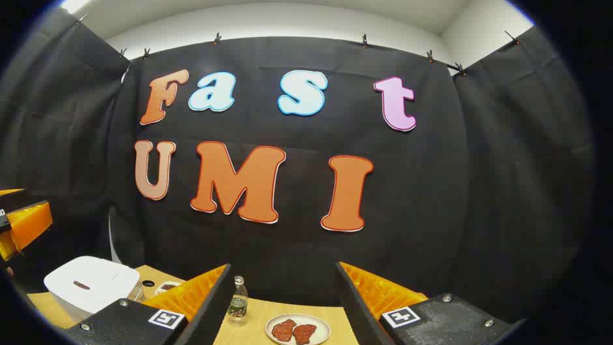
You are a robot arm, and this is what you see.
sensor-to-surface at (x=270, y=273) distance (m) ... 0.68
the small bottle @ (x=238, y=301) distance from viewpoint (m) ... 0.44
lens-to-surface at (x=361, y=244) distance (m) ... 0.68
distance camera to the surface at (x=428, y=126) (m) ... 0.73
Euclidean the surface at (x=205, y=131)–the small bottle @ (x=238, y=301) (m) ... 0.68
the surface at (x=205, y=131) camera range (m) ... 0.72
